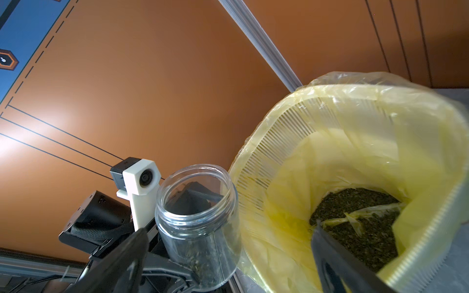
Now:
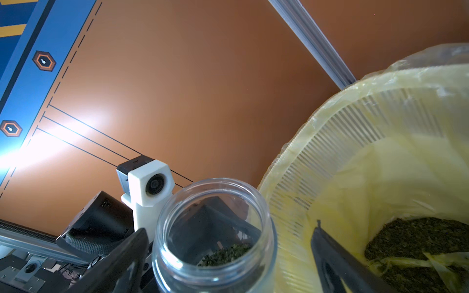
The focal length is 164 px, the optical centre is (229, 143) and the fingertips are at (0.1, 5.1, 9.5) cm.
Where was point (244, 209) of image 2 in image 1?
[217, 185]
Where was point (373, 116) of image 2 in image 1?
[306, 116]
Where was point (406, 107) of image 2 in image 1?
[322, 110]
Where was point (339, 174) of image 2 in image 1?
[287, 159]
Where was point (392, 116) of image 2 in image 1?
[316, 116]
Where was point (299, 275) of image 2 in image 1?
[259, 233]
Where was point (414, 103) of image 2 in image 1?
[326, 107]
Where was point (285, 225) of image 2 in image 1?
[250, 201]
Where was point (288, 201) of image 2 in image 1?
[251, 182]
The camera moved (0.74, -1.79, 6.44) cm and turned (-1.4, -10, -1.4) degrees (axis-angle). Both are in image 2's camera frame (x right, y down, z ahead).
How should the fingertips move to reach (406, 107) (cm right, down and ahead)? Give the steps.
In image 1: (322, 110)
Lens distortion: small
Corrected for the turn = (322, 110) rotated by (1.4, 10, 1.4) degrees = (366, 104)
Parallax in x = 366 − 406 = -40 px
Pixels from centre = 366 − 229 = 137 px
Depth = (focal length × move right − pixels from centre × move ahead) / parallax = (164 × 0.74 − 137 × 6.44) / (-40) = (121.36 − 882.28) / (-40) = -760.92 / (-40) = 19.0 cm
Right of the camera ≈ 20.5 cm
Down from the camera ≈ -3.8 cm
From the fingertips = (right, down, depth) − fingertips = (20.5, -3.8, 19.0) − (0.1, 5.1, 9.5) = (20.4, -8.9, 9.5) cm
If I closed now, would that point be between the fingertips? no
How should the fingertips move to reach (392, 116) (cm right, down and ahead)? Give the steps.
In image 1: (316, 116)
Lens distortion: small
Corrected for the turn = (316, 116) rotated by (1.4, 10, 1.4) degrees = (358, 111)
Parallax in x = 358 − 392 = -34 px
Pixels from centre = 358 − 229 = 129 px
Depth = (focal length × move right − pixels from centre × move ahead) / parallax = (164 × 0.74 − 129 × 6.44) / (-34) = (121.36 − 830.76) / (-34) = -709.4 / (-34) = 20.9 cm
Right of the camera ≈ 20.8 cm
Down from the camera ≈ -3.1 cm
From the fingertips = (right, down, depth) − fingertips = (20.8, -3.1, 20.9) − (0.1, 5.1, 9.5) = (20.7, -8.2, 11.4) cm
If I closed now, would that point be between the fingertips? no
